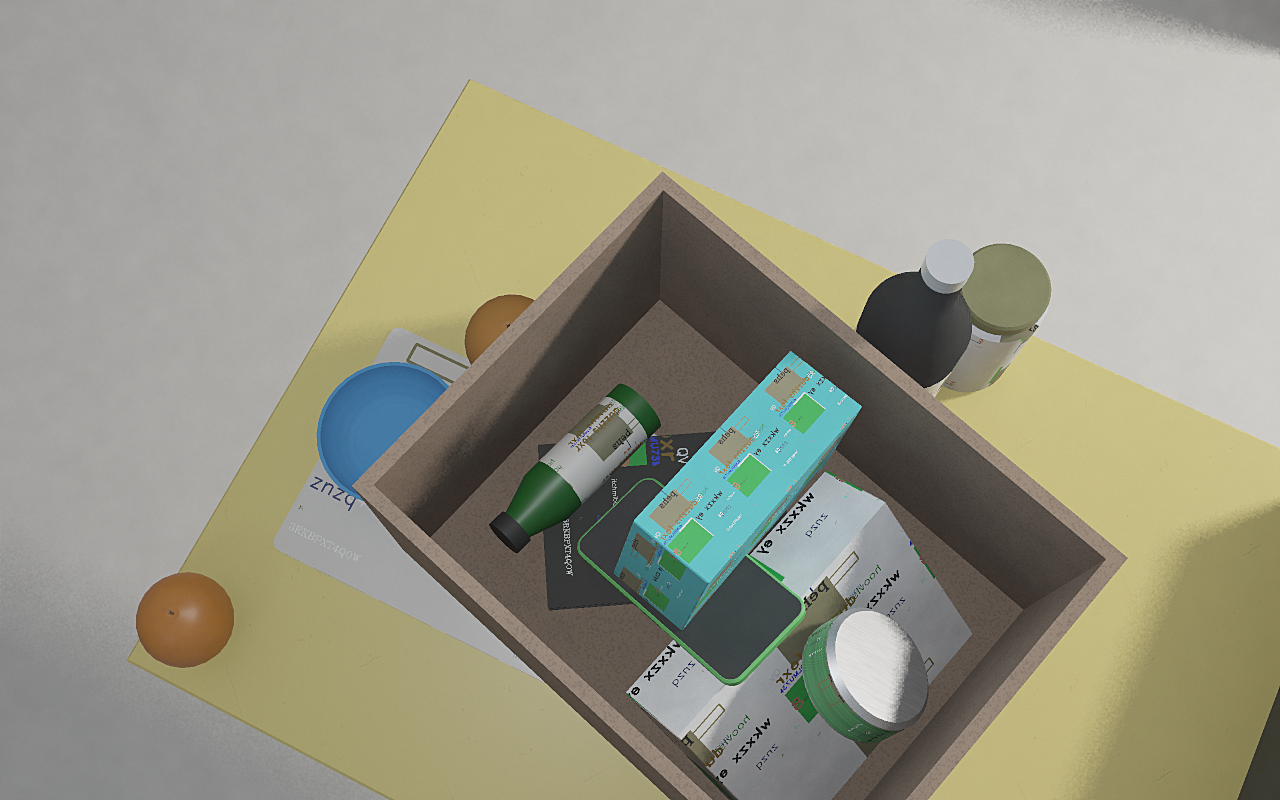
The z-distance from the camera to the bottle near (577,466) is 110.2 cm.
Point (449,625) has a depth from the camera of 117.2 cm.
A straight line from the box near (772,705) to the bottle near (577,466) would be 22.2 cm long.
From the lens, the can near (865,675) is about 98.1 cm away.
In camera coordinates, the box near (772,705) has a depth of 102.4 cm.
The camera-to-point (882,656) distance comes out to 99.7 cm.
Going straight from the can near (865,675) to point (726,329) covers 31.3 cm.
